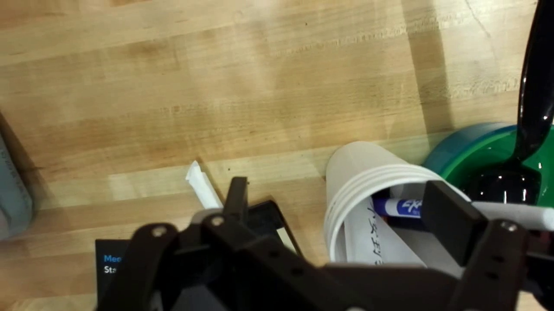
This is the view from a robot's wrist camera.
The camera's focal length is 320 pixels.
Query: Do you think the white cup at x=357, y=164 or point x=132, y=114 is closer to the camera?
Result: white cup at x=357, y=164
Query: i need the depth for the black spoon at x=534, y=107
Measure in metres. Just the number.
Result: 0.175
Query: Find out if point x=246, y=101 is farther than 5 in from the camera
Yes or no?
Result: Yes
